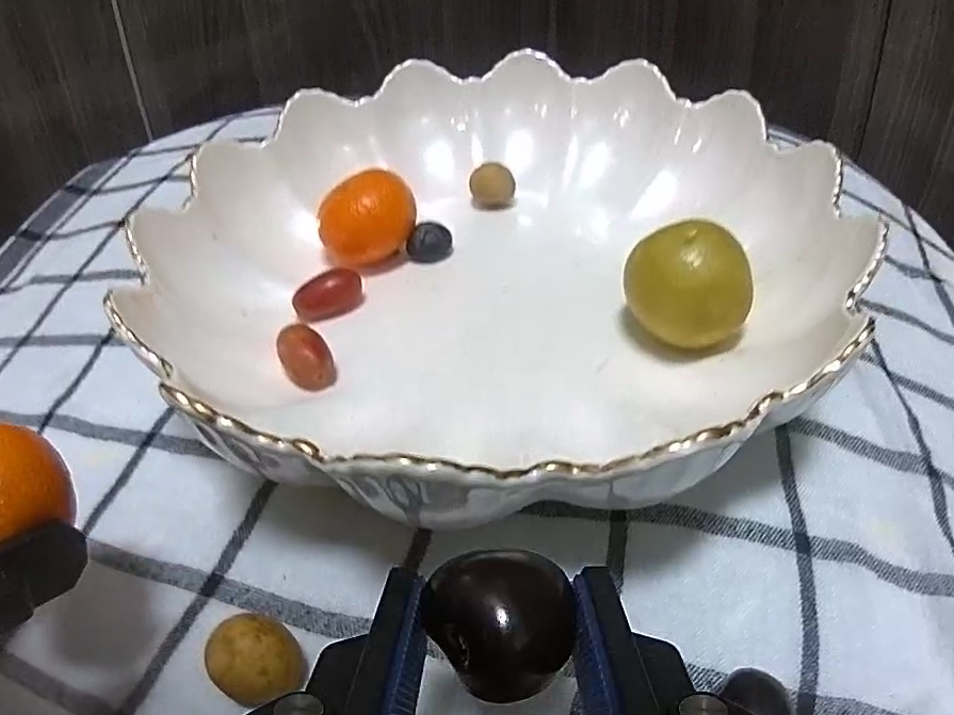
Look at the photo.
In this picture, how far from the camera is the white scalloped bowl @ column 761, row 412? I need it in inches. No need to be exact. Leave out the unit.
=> 6
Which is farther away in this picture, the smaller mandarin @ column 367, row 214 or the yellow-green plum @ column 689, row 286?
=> smaller mandarin
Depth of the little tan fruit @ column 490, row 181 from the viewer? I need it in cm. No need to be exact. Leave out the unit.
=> 31
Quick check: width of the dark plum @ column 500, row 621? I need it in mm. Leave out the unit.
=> 26
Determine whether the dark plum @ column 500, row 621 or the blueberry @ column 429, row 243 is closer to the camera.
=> dark plum
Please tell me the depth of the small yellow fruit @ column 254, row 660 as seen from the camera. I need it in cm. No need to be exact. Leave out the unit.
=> 15
